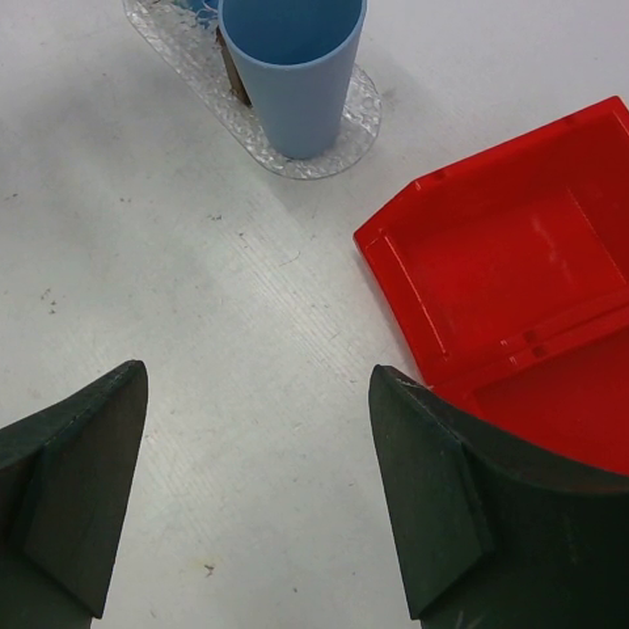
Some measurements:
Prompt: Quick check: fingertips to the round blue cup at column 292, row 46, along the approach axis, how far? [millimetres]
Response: About 309 mm

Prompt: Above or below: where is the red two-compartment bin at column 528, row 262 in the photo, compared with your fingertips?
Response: Above

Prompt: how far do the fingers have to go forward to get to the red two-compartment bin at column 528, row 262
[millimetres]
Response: About 192 mm

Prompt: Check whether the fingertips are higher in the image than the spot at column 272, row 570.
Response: Yes

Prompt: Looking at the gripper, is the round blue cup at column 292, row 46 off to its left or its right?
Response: Right

